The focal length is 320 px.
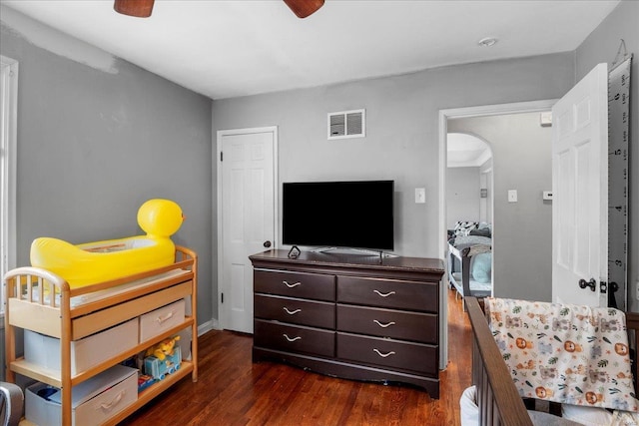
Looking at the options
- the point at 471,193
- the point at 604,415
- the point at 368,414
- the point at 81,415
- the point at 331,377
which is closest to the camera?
the point at 604,415

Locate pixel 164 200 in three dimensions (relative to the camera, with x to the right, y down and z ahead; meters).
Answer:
(-1.23, -0.10, 2.53)

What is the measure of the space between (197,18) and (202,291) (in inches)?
95.2

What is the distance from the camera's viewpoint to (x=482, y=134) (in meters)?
3.54

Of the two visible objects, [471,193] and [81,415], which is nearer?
[81,415]

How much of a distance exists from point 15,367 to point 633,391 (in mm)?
2923

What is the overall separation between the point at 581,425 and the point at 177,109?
11.0 ft

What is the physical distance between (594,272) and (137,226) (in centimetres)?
298

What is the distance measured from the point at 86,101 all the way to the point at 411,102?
94.6 inches

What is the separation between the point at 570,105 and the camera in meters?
1.92

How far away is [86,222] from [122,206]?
29cm

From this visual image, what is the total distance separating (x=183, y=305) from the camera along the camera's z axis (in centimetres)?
232

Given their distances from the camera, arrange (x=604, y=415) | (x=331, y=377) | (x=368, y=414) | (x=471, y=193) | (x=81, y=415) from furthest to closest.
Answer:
(x=471, y=193) > (x=331, y=377) > (x=368, y=414) > (x=81, y=415) > (x=604, y=415)

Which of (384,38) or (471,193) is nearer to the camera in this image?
(384,38)

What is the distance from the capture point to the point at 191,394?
2.24 m

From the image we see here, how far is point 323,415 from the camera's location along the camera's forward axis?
2.01 metres

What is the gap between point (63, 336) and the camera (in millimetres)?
1551

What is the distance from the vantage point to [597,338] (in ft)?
4.31

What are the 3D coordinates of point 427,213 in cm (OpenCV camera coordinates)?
(89, 1, 263)

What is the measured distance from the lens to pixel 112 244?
2146 mm

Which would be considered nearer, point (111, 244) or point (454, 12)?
point (454, 12)

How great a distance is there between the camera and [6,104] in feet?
5.80

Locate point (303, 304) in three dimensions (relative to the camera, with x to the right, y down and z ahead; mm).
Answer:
(-129, 721, 2518)
